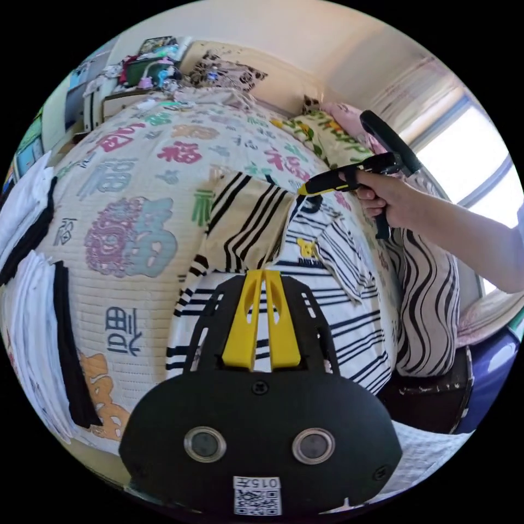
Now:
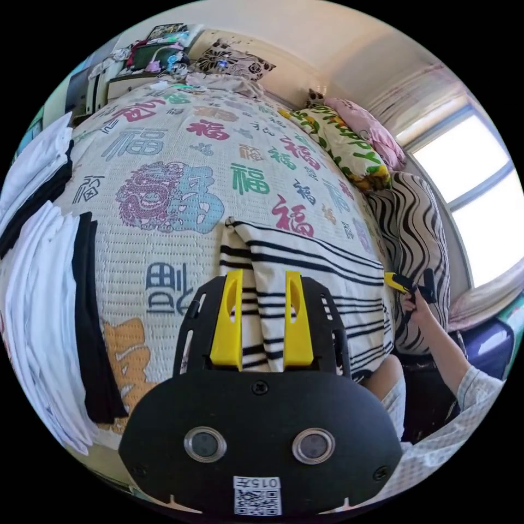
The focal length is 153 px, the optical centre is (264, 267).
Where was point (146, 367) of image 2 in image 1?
[111, 392]
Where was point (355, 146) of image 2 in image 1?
[352, 150]
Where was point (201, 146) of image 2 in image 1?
[167, 173]
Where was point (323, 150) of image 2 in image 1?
[318, 158]
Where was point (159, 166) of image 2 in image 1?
[122, 204]
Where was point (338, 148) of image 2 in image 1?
[333, 154]
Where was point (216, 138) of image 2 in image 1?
[186, 161]
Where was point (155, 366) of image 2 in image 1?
[118, 393]
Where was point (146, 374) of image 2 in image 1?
[111, 398]
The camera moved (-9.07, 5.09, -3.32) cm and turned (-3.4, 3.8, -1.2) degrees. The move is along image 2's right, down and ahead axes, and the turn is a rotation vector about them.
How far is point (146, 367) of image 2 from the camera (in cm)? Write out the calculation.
Match in image 1: (111, 392)
Lens distortion: too large to triangulate
Depth by eye ≈ 12.9 cm
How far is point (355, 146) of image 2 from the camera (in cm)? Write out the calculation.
Match in image 1: (352, 150)
Lens distortion: too large to triangulate
Depth by eye ≈ 69.3 cm
